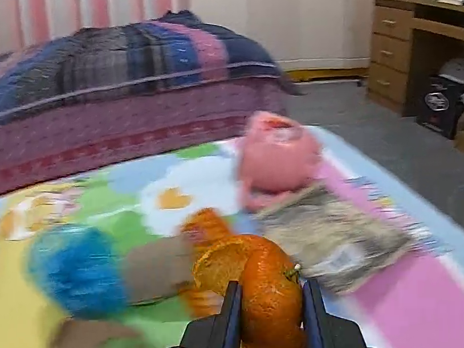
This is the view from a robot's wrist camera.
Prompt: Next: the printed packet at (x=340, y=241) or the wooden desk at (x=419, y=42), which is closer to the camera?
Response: the printed packet

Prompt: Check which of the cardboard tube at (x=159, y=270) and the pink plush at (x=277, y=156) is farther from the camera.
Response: the pink plush

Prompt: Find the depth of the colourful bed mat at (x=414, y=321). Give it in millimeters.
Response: 231 mm

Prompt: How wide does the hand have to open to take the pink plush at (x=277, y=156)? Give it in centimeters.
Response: 8.1 cm

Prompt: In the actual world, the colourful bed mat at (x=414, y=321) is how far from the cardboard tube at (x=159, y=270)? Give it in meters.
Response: 0.187 m

